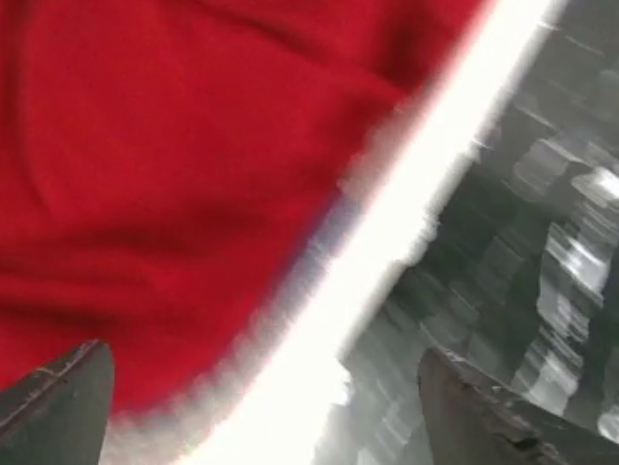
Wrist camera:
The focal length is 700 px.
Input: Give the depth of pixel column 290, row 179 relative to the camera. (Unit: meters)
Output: ~0.221 m.
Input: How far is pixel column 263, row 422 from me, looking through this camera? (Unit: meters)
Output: ~0.219 m.
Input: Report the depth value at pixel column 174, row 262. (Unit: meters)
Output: ~0.219 m.
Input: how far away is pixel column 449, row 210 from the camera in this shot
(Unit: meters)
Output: ~0.316 m.
